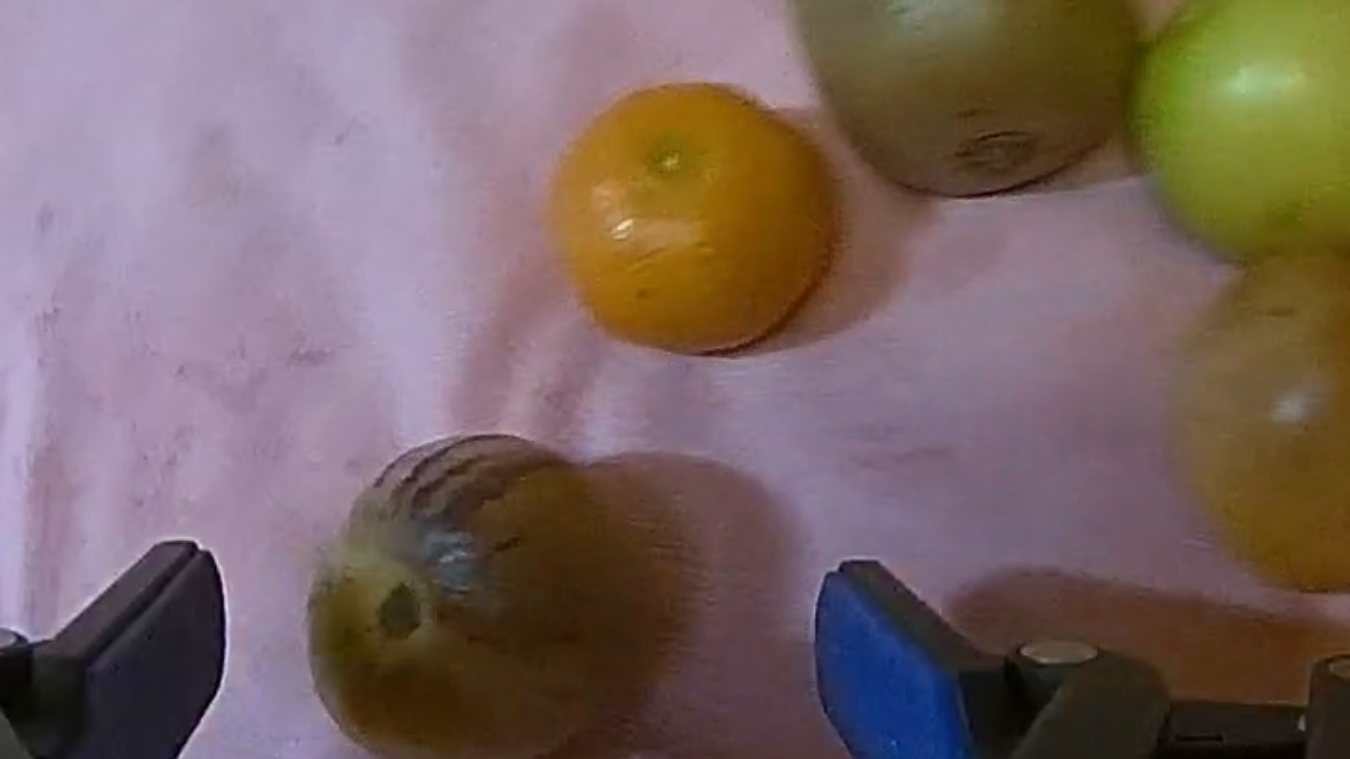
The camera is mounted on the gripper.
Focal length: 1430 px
[request] What displacement of the brown fruit at (473, 596), in camera-frame left/right, up/down and forward/back, would make it coincide with the kiwi at (964, 8)? Round it.
[reply] 0.07 m to the right; 0.07 m up; 0.02 m forward
[request] Assess: is the orange at (691, 211) too wide for a finger spread of 0.07 m?
[reply] no
[request] in this photo, which way does the brown fruit at (473, 596) have to slide to end up at the orange at (691, 211): right or left?
[reply] right
